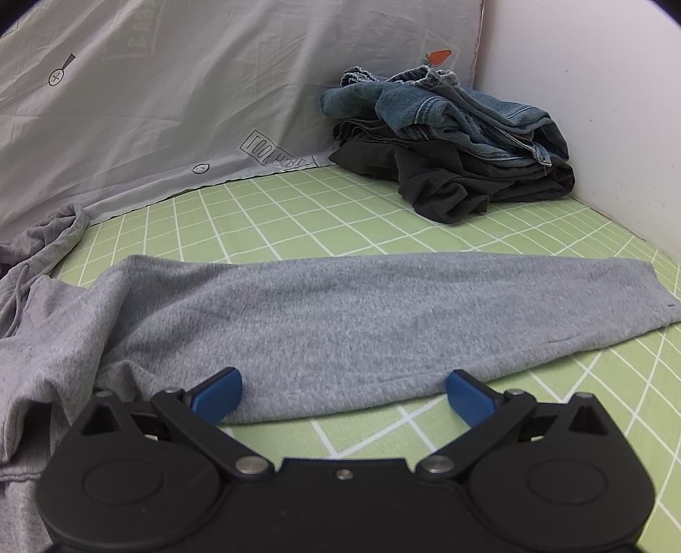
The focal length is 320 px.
Which object lies further away from the lens, point column 244, row 180 or the green checked mattress seen at column 297, row 212? Point column 244, row 180.
Quick one: depth of point column 356, row 207 in millimeters? Approximately 325 mm.
how far away is point column 90, row 355 from the camera in this shot
In millimeters, please. Approximately 106 mm.
